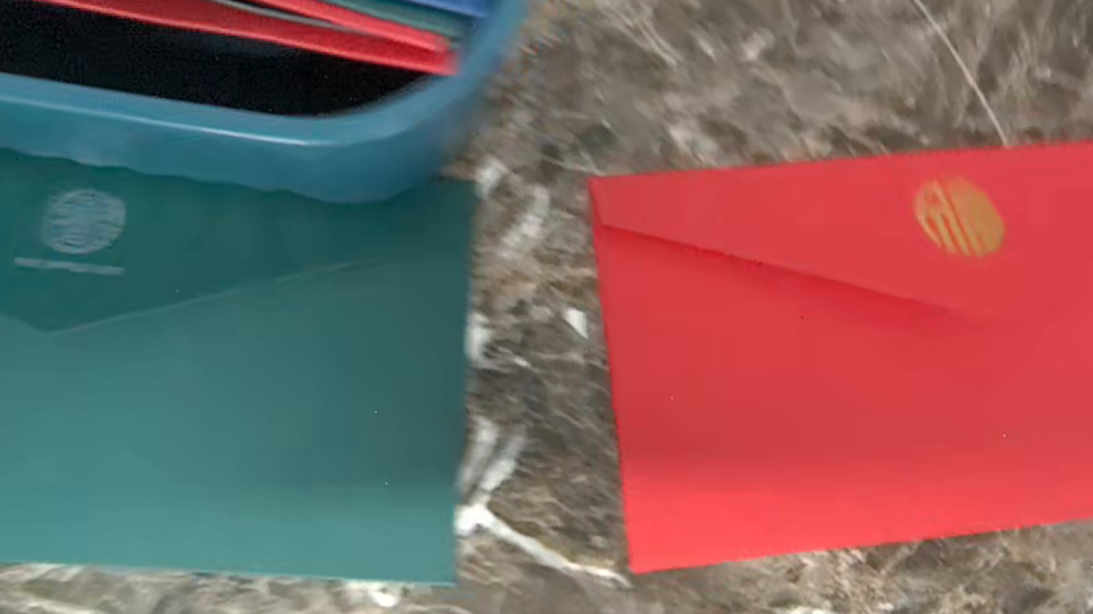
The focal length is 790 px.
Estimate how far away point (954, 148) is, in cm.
25.2
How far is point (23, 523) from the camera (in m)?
0.211
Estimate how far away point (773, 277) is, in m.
0.239
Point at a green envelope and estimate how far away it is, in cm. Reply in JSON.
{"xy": [48, 414], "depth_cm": 21.7}
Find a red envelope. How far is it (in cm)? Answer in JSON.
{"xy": [956, 351], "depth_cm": 23.9}
